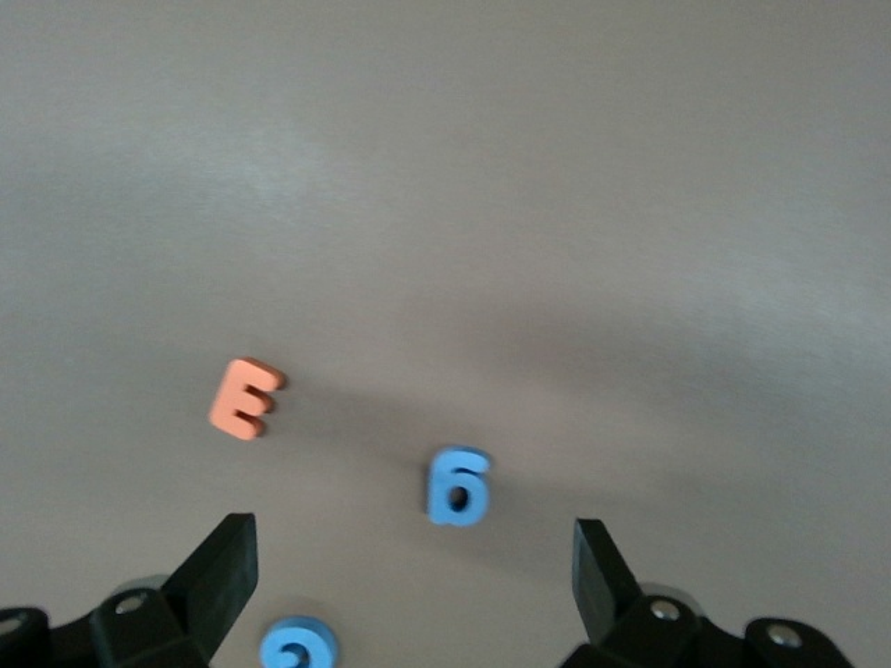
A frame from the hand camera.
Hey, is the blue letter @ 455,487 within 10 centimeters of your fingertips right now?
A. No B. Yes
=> B
